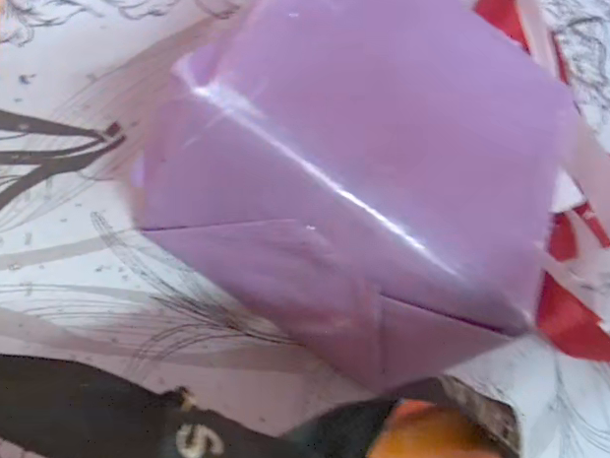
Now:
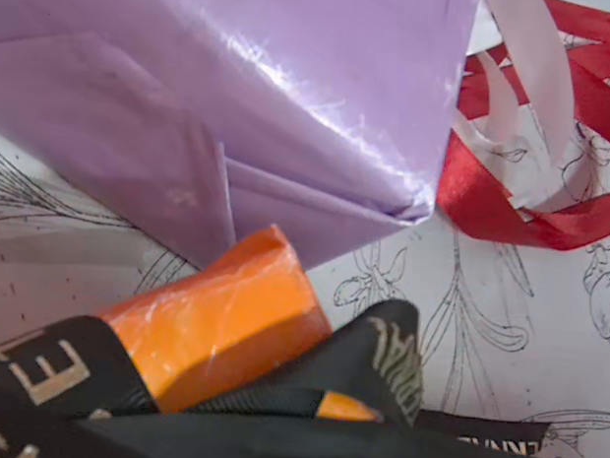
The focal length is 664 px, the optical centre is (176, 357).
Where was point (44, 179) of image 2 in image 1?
[238, 310]
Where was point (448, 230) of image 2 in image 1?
[548, 350]
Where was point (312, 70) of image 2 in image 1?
[440, 238]
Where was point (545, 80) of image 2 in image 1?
out of view
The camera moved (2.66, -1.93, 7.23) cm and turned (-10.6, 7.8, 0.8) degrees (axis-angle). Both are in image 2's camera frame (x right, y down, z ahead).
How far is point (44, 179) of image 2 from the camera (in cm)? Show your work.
Same point in image 1: (238, 310)
Lens distortion: small, but non-square pixels can throw off triangulation
Depth: about 19.6 cm
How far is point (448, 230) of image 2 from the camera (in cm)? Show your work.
Same point in image 1: (548, 350)
Lens distortion: small, but non-square pixels can throw off triangulation
Depth: about 27.9 cm
